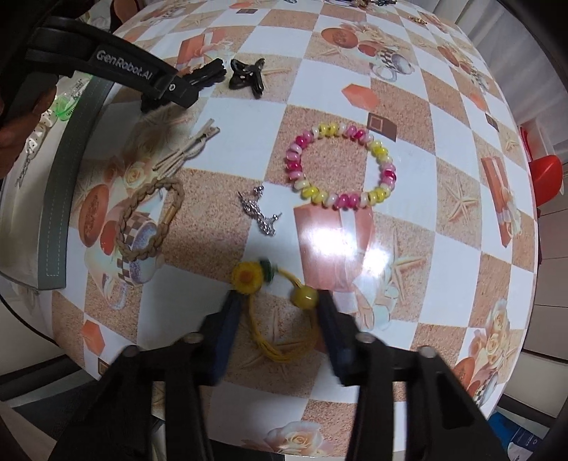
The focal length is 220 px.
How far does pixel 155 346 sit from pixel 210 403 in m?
0.055

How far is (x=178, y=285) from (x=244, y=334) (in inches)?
2.02

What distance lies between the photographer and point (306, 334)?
0.123m

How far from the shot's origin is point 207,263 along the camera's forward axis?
127mm

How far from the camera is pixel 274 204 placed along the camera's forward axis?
0.131 meters

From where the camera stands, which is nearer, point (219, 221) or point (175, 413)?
point (175, 413)

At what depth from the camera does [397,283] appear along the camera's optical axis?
4.94 inches

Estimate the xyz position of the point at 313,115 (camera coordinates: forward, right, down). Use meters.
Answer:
(0.137, 0.026, -0.091)

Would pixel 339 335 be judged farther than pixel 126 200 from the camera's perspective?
No

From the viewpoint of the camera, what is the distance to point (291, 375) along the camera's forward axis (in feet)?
0.392

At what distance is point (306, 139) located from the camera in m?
0.128

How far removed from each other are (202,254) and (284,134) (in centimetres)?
9.6

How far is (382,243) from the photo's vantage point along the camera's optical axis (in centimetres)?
12.8

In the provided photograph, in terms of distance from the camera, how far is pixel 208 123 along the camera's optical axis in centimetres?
12.8

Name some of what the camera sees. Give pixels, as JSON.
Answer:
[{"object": "yellow flower hair tie", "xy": [275, 312]}]

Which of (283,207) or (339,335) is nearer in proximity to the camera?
(339,335)

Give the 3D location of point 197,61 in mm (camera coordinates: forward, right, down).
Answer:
(146, -78, -174)

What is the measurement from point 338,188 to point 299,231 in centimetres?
3.8
